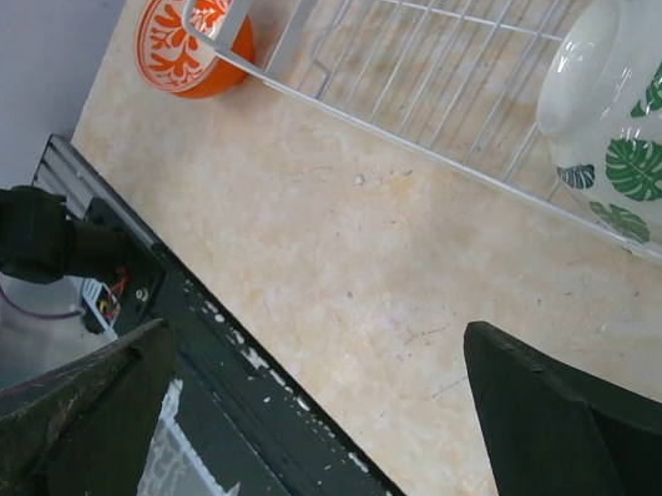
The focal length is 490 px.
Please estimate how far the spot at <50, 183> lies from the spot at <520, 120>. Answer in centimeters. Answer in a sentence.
From the spot at <50, 183> to the spot at <520, 120> it is 69.3 cm.
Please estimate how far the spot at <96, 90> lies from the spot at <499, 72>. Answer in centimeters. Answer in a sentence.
From the spot at <96, 90> to the spot at <499, 72> it is 58.7 cm.
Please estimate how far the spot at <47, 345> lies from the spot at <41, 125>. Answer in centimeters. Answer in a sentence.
From the spot at <47, 345> to the spot at <41, 125> it is 33.8 cm.
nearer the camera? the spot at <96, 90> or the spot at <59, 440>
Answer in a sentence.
Looking at the spot at <96, 90> and the spot at <59, 440>, the camera sits closer to the spot at <59, 440>.
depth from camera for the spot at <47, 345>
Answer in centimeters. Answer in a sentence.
The z-distance from the camera to the spot at <47, 345> is 66.3 cm.
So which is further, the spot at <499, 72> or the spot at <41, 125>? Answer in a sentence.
Of the spot at <499, 72> and the spot at <41, 125>, the camera is farther from the spot at <41, 125>.
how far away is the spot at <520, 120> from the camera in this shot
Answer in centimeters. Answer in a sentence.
Looking through the camera, the spot at <520, 120> is about 31.5 cm away.
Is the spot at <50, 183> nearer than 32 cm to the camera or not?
No
